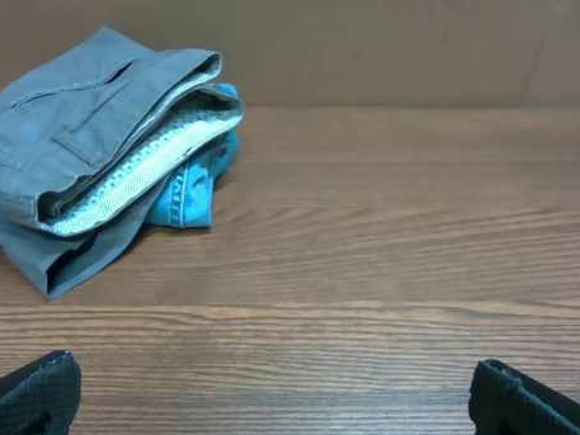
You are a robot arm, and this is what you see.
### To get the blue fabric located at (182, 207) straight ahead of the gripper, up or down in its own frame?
In the gripper frame, pointing straight at the blue fabric located at (182, 207) requires the gripper to move down.

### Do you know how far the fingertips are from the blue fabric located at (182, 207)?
Measured at the fingertips, my distance to the blue fabric located at (182, 207) is 28.5 centimetres.

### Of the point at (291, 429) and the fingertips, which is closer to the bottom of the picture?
The point at (291, 429) is nearer the bottom of the picture than the fingertips.

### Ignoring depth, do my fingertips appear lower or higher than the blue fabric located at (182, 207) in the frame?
The fingertips are lower in the frame.

